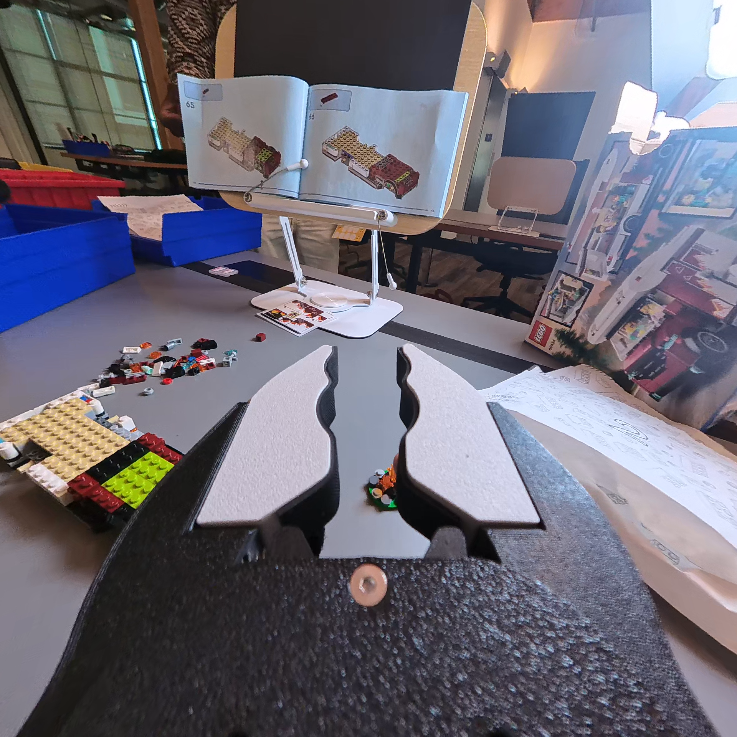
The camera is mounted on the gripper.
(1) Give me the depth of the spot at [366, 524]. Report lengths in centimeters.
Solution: The camera is separated from the spot at [366, 524] by 21.3 centimeters.
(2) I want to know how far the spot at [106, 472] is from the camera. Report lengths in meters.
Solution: The distance from the camera to the spot at [106, 472] is 0.202 meters.
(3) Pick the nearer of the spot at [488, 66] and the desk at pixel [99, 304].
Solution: Comparing the spot at [488, 66] with the desk at pixel [99, 304], the nearer to the camera is the desk at pixel [99, 304].
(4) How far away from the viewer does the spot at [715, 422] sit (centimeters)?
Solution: Along the camera's viewing axis, the spot at [715, 422] is 31.4 centimeters out.
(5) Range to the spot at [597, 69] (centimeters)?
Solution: In this image, the depth of the spot at [597, 69] is roughly 459.0 centimeters.
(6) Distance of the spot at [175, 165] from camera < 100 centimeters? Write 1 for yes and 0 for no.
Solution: 0
